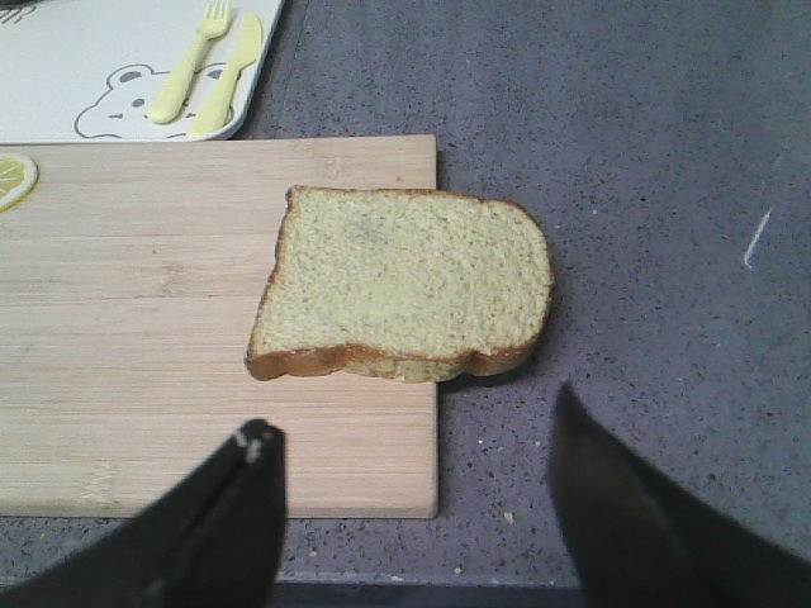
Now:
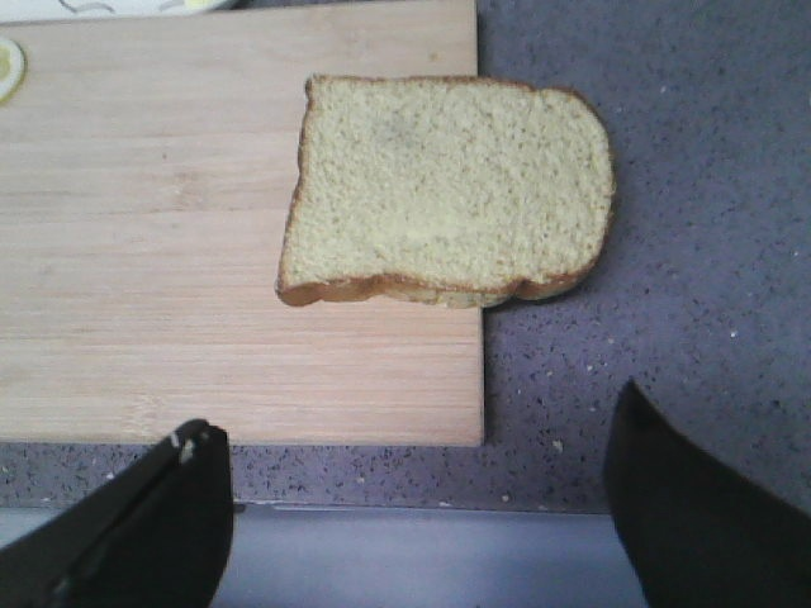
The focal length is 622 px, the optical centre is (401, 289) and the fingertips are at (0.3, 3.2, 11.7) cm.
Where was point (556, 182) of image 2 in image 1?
[501, 272]
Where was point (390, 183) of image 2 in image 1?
[357, 270]
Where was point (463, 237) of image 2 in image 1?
[419, 315]
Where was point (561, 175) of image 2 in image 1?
[506, 267]
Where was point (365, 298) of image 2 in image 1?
[328, 372]
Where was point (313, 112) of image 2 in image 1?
[292, 214]
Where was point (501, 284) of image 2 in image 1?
[452, 354]
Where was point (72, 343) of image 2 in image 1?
[41, 413]
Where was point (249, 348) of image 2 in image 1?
[213, 418]
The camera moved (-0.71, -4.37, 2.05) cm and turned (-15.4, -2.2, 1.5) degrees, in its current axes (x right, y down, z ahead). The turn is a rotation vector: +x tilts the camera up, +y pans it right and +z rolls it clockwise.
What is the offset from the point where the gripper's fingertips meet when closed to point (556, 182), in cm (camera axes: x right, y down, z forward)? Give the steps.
Same point in image 1: (501, 272)
Lens distortion: small
Without the rotation = (501, 272) rotated by (15.4, 2.2, -1.5) degrees = (528, 95)
Disparity in y = 95 - 182 = -87 px
Pixels from centre = 95 - 289 = -194 px
Depth = (focal length * move down - pixels from centre * move ahead) / disparity = (622 * (-4.37) - (-194) * 2.05) / (-87) = (-2718.14 - (-397.7)) / (-87) = -2320.44 / (-87) = 26.7 cm
Right of the camera = (x - centre x) * depth / focal length = (556 - 401) * 26.7 / 622 = 6.7 cm
Down from the camera = (y - centre y) * depth / focal length = (182 - 289) * 26.7 / 622 = -4.6 cm
From the fingertips = (right, down, depth) - fingertips = (6.7, -4.6, 26.7) - (0.3, 3.2, 11.7) = (6.4, -7.8, 15.0) cm
If I closed now, would that point be between the fingertips? no
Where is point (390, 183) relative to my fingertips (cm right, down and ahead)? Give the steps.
Same point in image 1: (357, 270)
Lens distortion: small
Without the rotation = (357, 270) rotated by (15.4, 2.2, -1.5) degrees = (377, 98)
Disparity in y = 98 - 183 = -85 px
Pixels from centre = 98 - 289 = -191 px
Depth = (focal length * move down - pixels from centre * move ahead) / disparity = (622 * (-4.37) - (-191) * 2.05) / (-85) = (-2718.14 - (-391.55)) / (-85) = -2326.59 / (-85) = 27.4 cm
Right of the camera = (x - centre x) * depth / focal length = (390 - 401) * 27.4 / 622 = -0.5 cm
Down from the camera = (y - centre y) * depth / focal length = (183 - 289) * 27.4 / 622 = -4.7 cm
From the fingertips = (right, down, depth) - fingertips = (-0.5, -4.7, 27.4) - (0.3, 3.2, 11.7) = (-0.8, -7.9, 15.7) cm
If I closed now, would that point be between the fingertips? no
